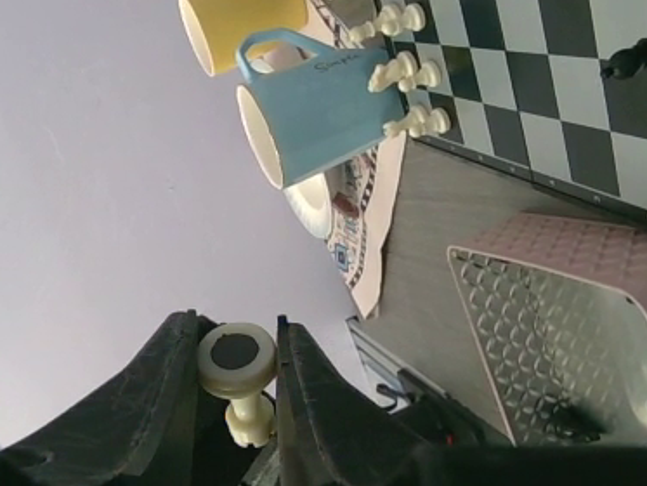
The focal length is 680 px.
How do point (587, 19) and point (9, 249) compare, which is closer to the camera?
point (587, 19)
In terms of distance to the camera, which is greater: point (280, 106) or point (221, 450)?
point (280, 106)
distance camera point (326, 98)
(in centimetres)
47.0 centimetres
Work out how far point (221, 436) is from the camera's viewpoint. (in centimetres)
21.7 centimetres
